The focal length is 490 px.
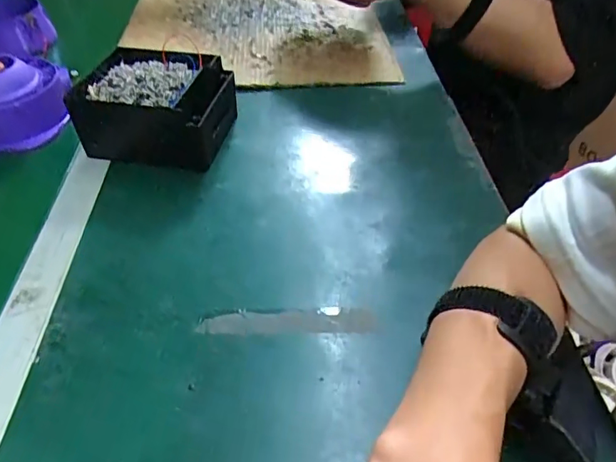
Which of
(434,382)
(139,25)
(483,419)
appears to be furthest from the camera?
(139,25)

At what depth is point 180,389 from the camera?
341mm

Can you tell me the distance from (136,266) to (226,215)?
95 millimetres

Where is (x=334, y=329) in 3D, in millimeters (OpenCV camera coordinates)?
(20, 75, 376)

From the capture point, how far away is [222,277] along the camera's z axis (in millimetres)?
415

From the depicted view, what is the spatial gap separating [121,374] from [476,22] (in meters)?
0.555

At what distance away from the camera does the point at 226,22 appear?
882mm

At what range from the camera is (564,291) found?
0.294 m

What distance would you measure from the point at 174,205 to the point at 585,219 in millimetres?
356

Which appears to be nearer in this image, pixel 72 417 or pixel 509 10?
pixel 72 417

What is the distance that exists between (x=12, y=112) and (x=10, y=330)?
31.8cm

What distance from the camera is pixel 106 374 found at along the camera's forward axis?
13.75 inches

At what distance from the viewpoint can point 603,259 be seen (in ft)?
0.912

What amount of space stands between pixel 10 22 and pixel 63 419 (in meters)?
0.677

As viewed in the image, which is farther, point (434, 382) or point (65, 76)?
point (65, 76)

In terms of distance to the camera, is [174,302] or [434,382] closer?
[434,382]

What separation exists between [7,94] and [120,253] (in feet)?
0.951

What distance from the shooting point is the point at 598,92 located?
763 mm

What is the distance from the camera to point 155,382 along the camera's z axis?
1.131 feet

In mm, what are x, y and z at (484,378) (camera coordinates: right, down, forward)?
(84, 71, 236)

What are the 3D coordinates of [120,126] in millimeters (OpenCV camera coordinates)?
(-195, -109, 512)

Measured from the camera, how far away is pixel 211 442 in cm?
31.4

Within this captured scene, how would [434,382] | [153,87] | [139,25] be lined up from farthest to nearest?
[139,25] > [153,87] > [434,382]
